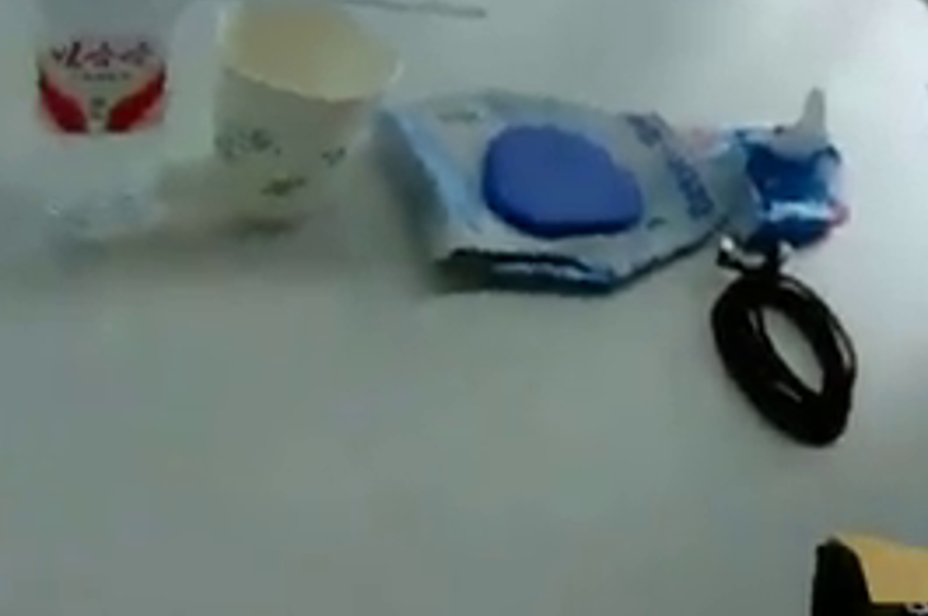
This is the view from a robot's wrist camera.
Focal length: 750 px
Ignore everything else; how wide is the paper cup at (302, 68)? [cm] 6.6 cm
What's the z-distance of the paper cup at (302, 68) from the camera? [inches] 11.9 in
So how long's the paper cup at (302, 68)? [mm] 94 mm
